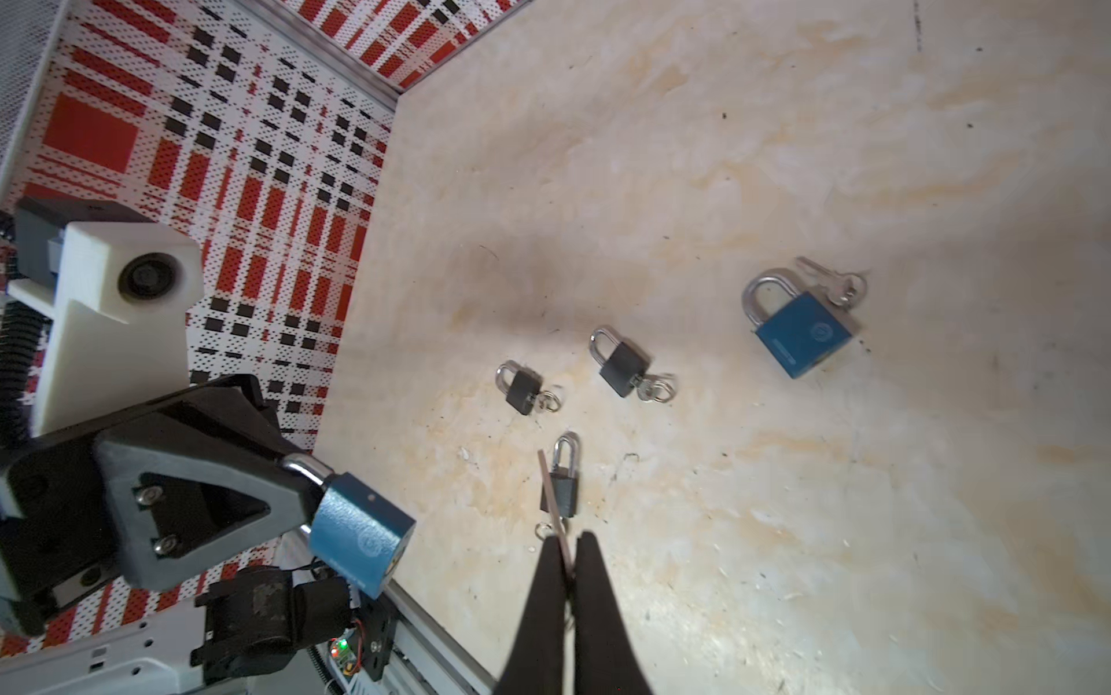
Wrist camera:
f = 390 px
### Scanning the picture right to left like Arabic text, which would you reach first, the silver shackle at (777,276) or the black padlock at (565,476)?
the silver shackle

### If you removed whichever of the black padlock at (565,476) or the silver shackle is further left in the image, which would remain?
the silver shackle

